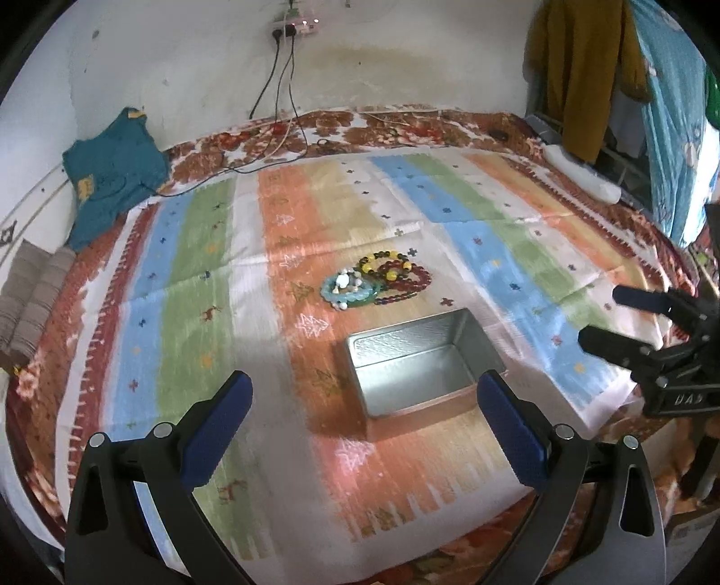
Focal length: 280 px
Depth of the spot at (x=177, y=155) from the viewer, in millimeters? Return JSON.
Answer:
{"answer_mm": 731}
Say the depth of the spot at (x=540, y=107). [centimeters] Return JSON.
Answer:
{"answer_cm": 97.3}
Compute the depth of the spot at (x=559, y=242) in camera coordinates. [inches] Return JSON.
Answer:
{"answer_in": 20.3}
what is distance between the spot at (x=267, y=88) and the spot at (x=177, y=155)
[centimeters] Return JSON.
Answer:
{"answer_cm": 41.5}
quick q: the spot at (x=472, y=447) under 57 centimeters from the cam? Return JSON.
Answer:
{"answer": true}
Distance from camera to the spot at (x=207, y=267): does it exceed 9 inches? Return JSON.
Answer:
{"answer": true}
